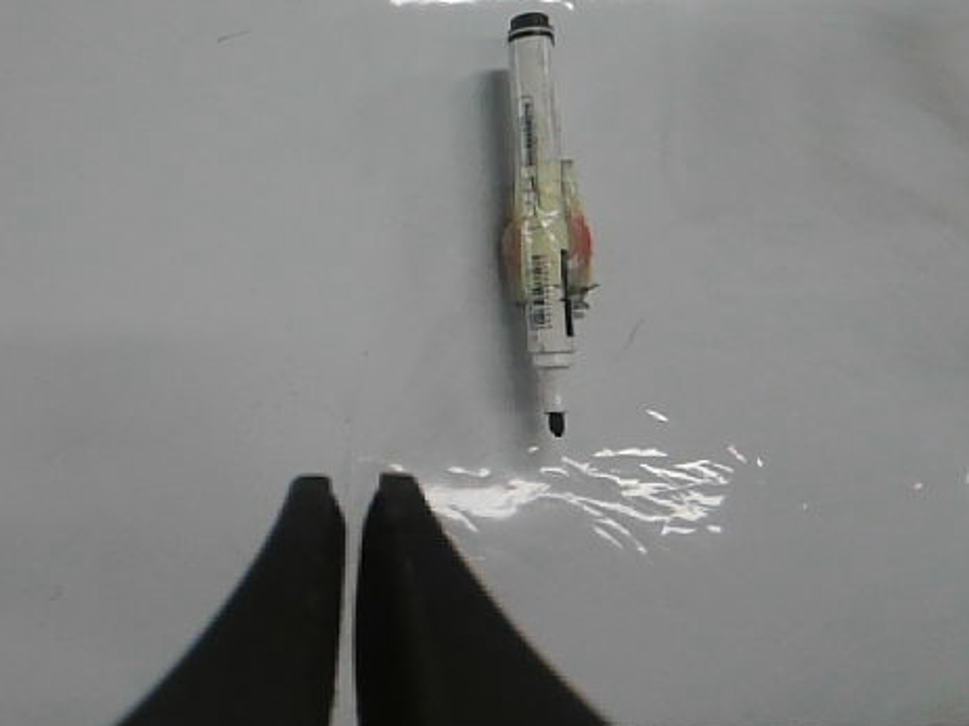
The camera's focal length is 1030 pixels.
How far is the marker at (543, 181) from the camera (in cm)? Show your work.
True size ≈ 13.5 cm
Edge pixels: (536, 13), (555, 433)
Size in pixels = sqrt((555 - 536)^2 + (433 - 13)^2) = 420 px
Distance = focal length * true size / size in pixels = 1030 * 13.5 / 420 = 33.1 cm
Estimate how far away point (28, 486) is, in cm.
33.2
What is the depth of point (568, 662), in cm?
33.0
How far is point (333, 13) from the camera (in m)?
0.364
